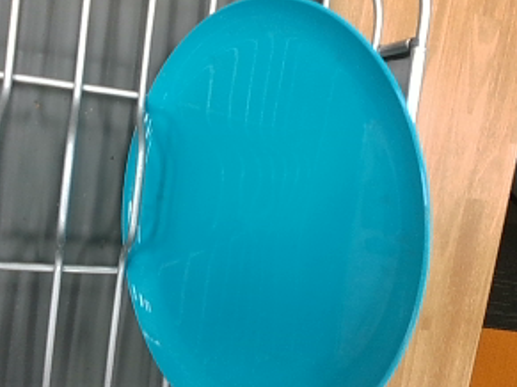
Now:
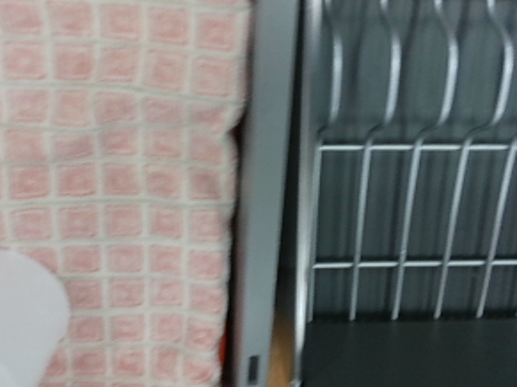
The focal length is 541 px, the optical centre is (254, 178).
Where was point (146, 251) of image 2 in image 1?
out of view
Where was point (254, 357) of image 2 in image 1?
out of view
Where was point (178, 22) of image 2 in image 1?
out of view
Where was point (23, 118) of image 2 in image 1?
out of view
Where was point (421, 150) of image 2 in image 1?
out of view
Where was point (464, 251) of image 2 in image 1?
out of view
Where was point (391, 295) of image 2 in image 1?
out of view
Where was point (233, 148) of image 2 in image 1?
out of view
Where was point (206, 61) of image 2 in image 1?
out of view
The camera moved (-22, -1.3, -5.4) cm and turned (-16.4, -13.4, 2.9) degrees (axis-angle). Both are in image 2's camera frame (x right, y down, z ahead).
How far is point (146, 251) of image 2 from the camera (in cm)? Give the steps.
Match in image 1: out of view, so can't triangulate
Depth ≈ 29.2 cm
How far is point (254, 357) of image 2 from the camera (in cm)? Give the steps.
Match in image 1: out of view, so can't triangulate
Depth ≈ 29.5 cm
